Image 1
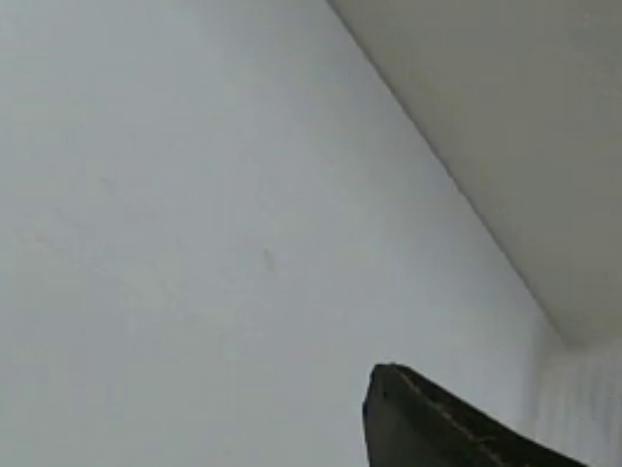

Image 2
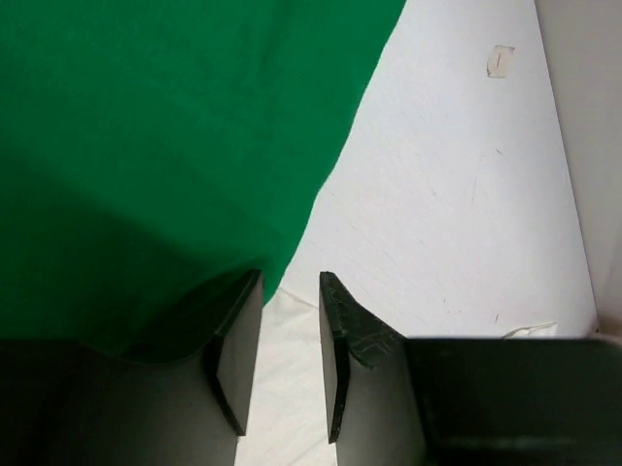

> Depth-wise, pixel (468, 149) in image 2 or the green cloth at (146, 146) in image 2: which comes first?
the green cloth at (146, 146) in image 2
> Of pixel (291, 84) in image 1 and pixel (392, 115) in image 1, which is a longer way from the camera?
pixel (392, 115) in image 1
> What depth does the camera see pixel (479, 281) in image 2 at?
approximately 13.9 inches
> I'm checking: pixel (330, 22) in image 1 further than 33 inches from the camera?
no
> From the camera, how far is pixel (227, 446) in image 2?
approximately 3.3 inches
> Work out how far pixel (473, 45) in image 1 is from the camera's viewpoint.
approximately 22.6 inches
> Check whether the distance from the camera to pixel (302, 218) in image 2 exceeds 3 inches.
yes
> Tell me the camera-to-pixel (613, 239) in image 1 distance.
approximately 28.3 inches
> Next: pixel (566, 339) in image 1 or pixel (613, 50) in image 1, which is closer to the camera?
pixel (613, 50) in image 1
